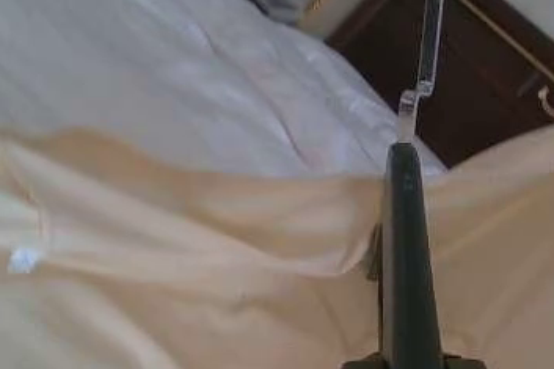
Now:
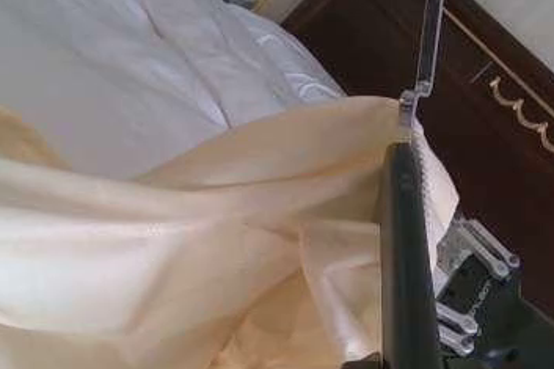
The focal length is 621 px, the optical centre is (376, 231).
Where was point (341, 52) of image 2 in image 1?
[385, 68]
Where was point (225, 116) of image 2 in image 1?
[291, 138]
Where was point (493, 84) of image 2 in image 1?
[541, 95]
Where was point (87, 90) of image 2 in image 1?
[169, 114]
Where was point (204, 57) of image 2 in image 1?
[265, 77]
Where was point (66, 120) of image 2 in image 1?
[156, 145]
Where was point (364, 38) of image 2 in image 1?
[408, 53]
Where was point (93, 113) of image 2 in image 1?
[177, 138]
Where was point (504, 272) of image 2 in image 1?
moved
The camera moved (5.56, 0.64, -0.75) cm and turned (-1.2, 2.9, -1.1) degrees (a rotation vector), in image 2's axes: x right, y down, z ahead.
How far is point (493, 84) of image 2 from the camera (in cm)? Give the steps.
Same point in image 1: (541, 95)
Lens distortion: small
Without the rotation = (541, 95) rotated by (1.2, -2.9, 1.1) degrees = (511, 86)
Disparity in x = 511 - 493 = 18 px
Pixels from centre = 511 - 376 = 135 px
Depth = (focal length · move right - pixels from centre · move ahead) / disparity = (621 · 5.56 - 135 · (-0.75)) / 18 = (3452.76 - (-101.25)) / 18 = 3554.01 / 18 = 197.4 cm
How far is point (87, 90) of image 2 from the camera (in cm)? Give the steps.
Same point in image 1: (169, 114)
Lens distortion: small
Without the rotation = (169, 114) rotated by (1.2, -2.9, 1.1) degrees = (135, 94)
Disparity in x = 135 - 87 = 48 px
Pixels from centre = 135 - 376 = -241 px
Depth = (focal length · move right - pixels from centre · move ahead) / disparity = (621 · 5.56 - (-241) · (-0.75)) / 48 = (3452.76 - 180.75) / 48 = 3272.01 / 48 = 68.2 cm
